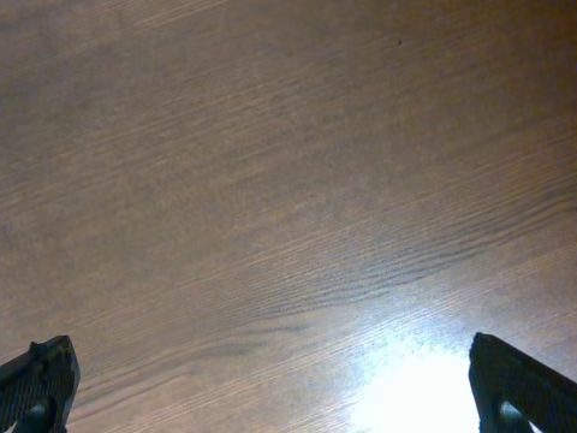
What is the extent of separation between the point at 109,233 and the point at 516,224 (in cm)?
34.4

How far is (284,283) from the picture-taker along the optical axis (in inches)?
12.69

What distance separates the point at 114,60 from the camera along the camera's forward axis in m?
0.308

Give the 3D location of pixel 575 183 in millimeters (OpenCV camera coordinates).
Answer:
(253, -29, 358)

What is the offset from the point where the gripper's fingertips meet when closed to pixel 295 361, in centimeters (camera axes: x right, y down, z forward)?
(1.1, 8.5, 22.8)

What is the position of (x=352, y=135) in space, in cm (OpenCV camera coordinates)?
(5.4, -6.8, 33.3)

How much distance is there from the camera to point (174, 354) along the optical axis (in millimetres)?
310

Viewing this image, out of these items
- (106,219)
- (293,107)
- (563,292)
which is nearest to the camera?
(106,219)

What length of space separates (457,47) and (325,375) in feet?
0.996

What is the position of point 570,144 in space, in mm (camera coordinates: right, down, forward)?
(249, -63, 358)

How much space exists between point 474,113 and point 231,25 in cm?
22.2

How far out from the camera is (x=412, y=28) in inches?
13.46

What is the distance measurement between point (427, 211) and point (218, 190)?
0.583 ft

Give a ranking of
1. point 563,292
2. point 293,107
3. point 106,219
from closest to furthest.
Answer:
point 106,219 → point 293,107 → point 563,292

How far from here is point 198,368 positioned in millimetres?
312

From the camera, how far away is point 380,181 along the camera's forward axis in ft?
1.098

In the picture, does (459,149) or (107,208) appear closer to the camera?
(107,208)

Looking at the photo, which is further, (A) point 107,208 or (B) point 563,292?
(B) point 563,292

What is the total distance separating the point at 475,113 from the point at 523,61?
2.59 inches

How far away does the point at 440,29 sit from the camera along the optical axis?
0.345m

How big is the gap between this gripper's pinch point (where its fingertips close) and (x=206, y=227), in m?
0.230

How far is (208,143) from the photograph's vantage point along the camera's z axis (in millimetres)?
317

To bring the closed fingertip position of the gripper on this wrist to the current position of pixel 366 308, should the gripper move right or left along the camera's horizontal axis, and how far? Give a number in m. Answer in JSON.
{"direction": "right", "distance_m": 0.070}

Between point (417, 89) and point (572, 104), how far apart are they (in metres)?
0.143

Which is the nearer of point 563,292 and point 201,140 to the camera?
point 201,140

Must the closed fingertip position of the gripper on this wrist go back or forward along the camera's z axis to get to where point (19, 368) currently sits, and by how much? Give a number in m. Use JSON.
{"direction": "back", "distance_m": 0.020}

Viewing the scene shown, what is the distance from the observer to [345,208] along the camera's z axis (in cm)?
33.0
